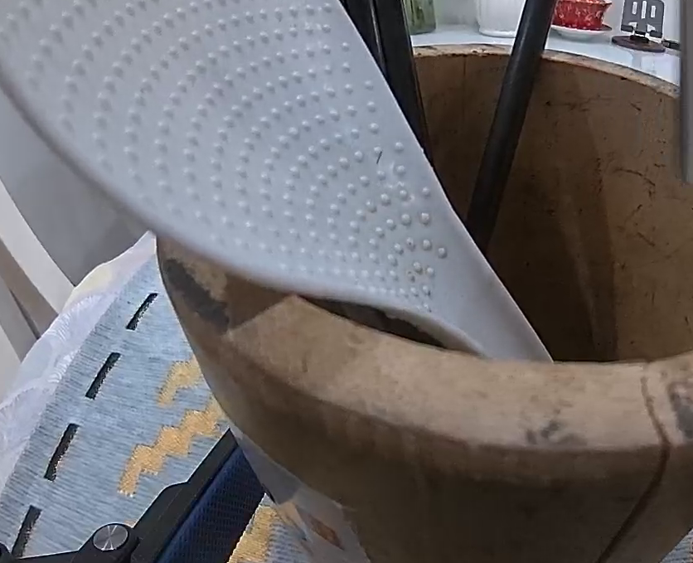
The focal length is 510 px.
> Is the brown wooden utensil holder located at 520,395 nearer to the camera than point 576,35, or the other way round?
the brown wooden utensil holder located at 520,395
> In terms of distance from the camera, by what margin does point 496,23 exceed point 595,379?
0.673 metres
> Is point 588,302 located more distant from the camera compared to point 175,349? True or false?
false
> Point 98,400 and point 596,28: which is further from the camera?
point 596,28
